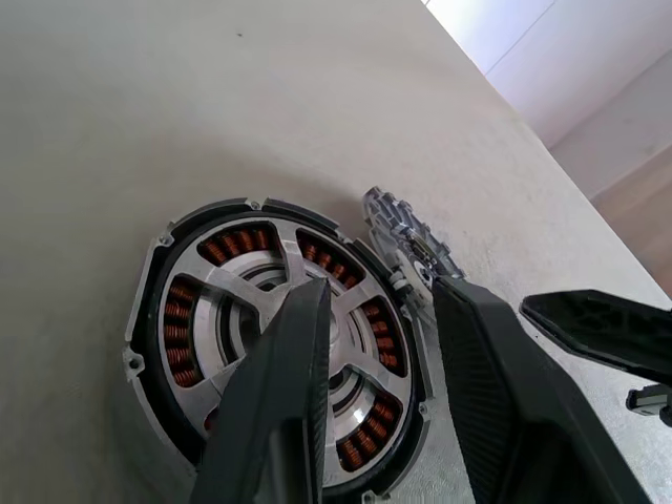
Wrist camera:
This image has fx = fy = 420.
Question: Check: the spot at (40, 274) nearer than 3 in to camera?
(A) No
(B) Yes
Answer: (A) No

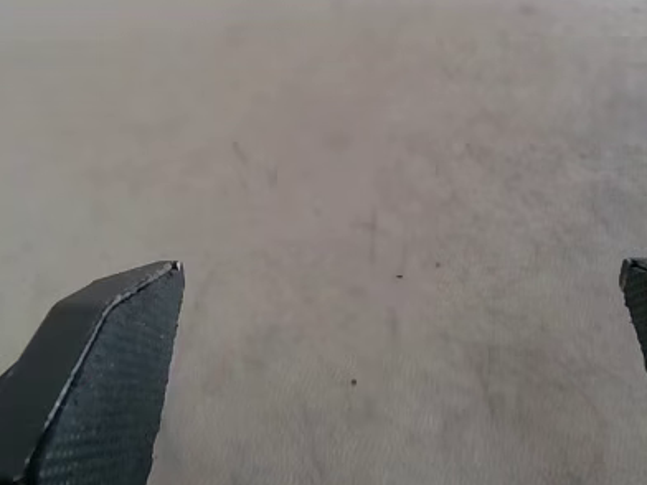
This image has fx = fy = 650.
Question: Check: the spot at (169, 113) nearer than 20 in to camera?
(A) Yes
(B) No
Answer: (A) Yes

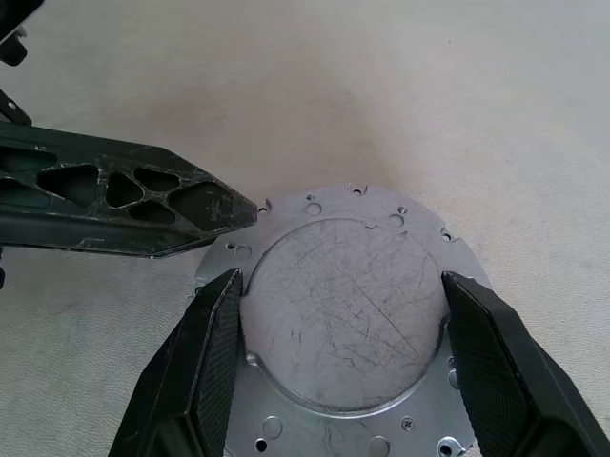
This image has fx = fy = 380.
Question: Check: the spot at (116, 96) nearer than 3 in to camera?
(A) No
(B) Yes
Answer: (A) No

